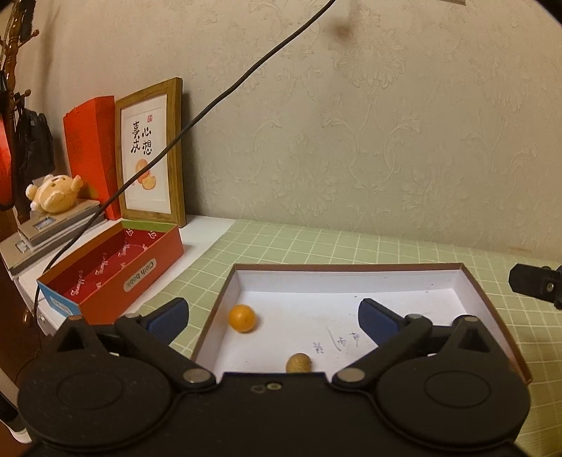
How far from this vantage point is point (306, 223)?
1.826 ft

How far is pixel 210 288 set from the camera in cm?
37.6

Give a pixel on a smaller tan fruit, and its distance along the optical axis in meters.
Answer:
(299, 364), 0.227 meters

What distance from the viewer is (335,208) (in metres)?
0.517

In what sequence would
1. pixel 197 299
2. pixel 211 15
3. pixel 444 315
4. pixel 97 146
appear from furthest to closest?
pixel 97 146
pixel 211 15
pixel 197 299
pixel 444 315

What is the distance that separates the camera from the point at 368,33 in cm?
34.0

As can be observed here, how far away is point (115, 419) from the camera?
38 mm

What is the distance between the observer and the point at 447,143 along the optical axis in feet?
1.238

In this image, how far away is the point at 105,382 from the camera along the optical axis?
49 mm

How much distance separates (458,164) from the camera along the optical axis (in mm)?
384

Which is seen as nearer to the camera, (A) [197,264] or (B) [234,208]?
(A) [197,264]

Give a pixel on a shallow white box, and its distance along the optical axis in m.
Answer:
(344,272), 0.332 m

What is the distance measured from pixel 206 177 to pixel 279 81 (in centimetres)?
28.2

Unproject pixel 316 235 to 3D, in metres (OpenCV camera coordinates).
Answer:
(0.074, -0.004, 0.489)

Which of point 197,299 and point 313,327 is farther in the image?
point 197,299

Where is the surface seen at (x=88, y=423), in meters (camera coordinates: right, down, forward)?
(-0.040, 0.040, 0.034)

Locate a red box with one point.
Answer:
(116, 274)

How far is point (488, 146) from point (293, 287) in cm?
43.6

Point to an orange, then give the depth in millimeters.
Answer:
[241,318], 288 millimeters

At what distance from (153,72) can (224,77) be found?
0.225 m

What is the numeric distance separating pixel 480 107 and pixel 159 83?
0.665 metres
